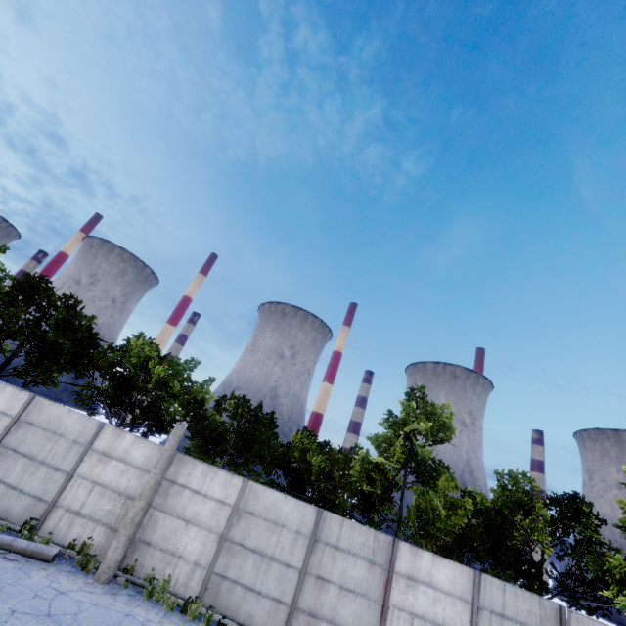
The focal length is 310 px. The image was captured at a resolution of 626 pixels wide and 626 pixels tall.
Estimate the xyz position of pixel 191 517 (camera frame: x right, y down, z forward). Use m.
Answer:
(-4.22, 7.10, 10.85)

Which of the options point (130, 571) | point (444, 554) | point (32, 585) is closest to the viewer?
point (32, 585)

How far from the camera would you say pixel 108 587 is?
9047 mm

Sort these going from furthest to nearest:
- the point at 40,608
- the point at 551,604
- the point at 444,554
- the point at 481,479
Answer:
the point at 481,479 > the point at 444,554 > the point at 551,604 > the point at 40,608

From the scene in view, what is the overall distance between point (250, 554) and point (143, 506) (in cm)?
390

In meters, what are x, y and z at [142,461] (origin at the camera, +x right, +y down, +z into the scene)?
(-6.27, 5.44, 11.50)

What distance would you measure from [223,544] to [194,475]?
2440 mm

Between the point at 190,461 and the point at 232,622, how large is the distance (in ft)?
16.1

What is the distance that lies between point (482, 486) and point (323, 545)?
81.6m

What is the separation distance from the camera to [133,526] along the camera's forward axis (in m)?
9.75

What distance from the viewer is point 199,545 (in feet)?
34.6

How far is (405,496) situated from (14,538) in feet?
252

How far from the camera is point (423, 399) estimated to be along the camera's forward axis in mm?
16703

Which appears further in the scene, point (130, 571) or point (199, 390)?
point (199, 390)

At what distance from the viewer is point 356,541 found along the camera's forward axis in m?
11.1

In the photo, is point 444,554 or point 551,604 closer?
point 551,604

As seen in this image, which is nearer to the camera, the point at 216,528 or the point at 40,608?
the point at 40,608

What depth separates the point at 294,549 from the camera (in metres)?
10.7

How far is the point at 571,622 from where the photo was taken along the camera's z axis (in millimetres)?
10289

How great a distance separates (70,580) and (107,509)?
2.22 meters

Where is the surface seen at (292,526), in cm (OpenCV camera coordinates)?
(-70, 750, 1098)

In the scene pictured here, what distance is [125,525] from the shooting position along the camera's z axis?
9672 millimetres

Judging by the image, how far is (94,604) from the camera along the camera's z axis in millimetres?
8055
